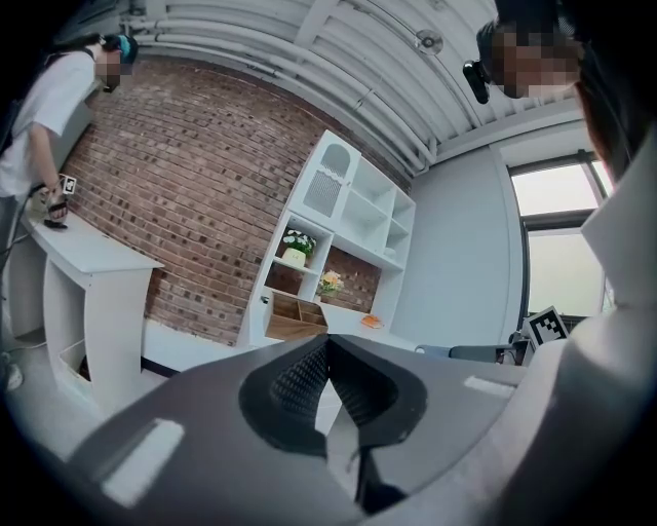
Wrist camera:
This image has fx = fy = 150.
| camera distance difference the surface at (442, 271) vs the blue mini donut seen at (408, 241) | Not in the image. |
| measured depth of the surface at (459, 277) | 105cm. |
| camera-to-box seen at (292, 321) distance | 44cm. |
